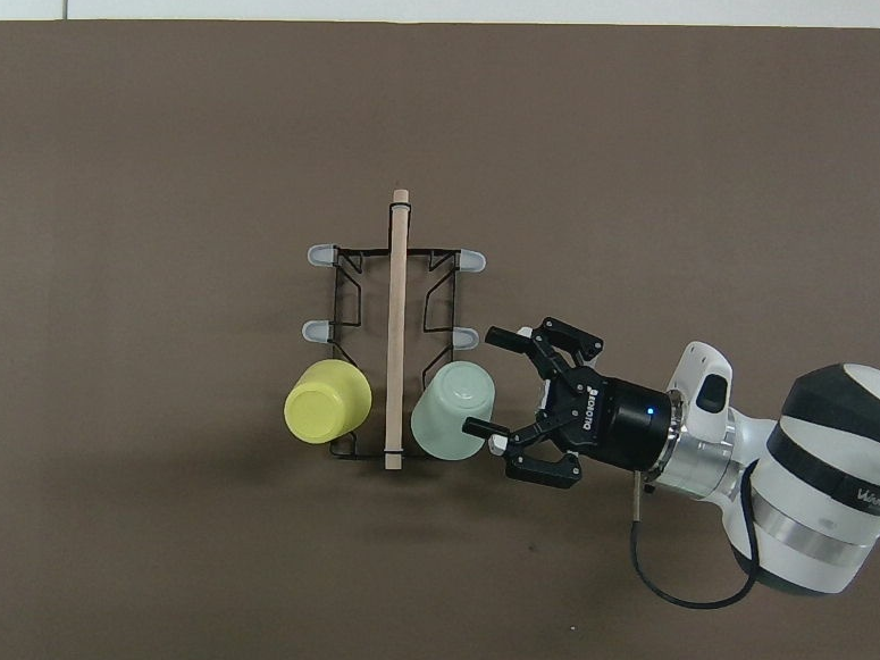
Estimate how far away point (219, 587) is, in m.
0.830
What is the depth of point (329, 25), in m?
0.898
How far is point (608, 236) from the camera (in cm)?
87.8
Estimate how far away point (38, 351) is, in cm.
85.2
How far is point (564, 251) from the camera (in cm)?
87.4
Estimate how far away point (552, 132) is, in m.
0.885
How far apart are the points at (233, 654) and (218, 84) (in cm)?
63.0
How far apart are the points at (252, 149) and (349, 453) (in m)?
0.361
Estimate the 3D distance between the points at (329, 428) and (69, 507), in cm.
33.5
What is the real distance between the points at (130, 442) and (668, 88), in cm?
72.2
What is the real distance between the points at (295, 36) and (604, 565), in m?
0.684
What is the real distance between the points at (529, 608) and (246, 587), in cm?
30.2
